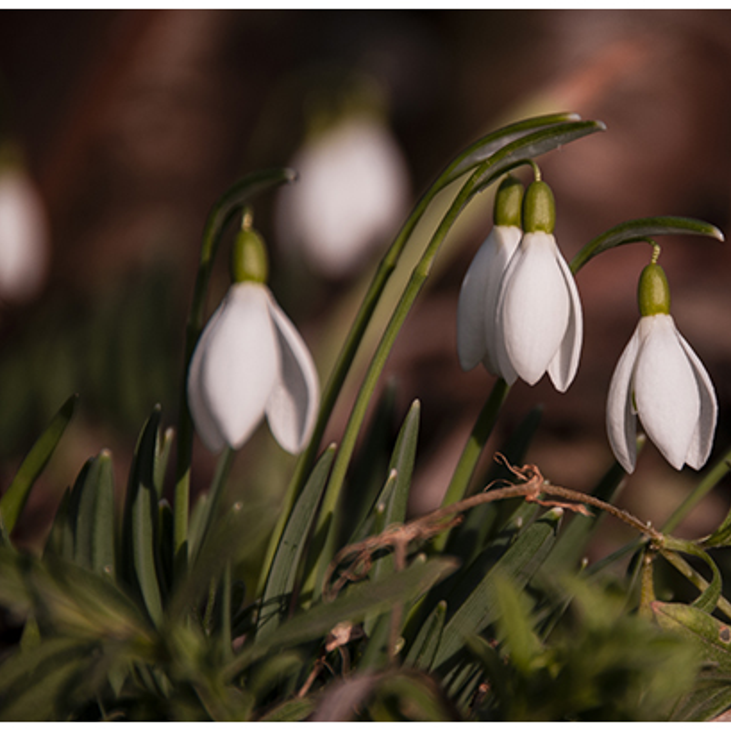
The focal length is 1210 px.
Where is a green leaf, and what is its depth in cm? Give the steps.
Location: (347, 608)
Edges: (226, 669), (454, 562)
Apparent span = sqrt((454 - 226)^2 + (669 - 562)^2) = 252 px
Actual span: about 3.0 cm
Distance from the camera = focal length * actual span / apparent span = 1210 * 3.0 / 252 = 14.4 cm
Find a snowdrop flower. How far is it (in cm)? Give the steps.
Location: (251, 363)
Edges: (245, 227), (247, 440)
Apparent span = sqrt((247 - 245)^2 + (440 - 227)^2) = 213 px
Actual span: about 2.7 cm
Distance from the camera = focal length * actual span / apparent span = 1210 * 2.7 / 213 = 15.3 cm
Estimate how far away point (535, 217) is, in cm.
16.3
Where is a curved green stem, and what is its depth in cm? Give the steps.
Location: (376, 295)
Edges: (258, 588), (522, 120)
Apparent span = sqrt((522 - 258)^2 + (588 - 120)^2) = 537 px
Actual span: about 7.7 cm
Distance from the camera = focal length * actual span / apparent span = 1210 * 7.7 / 537 = 17.4 cm
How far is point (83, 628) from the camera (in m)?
0.144
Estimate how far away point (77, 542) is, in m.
0.175
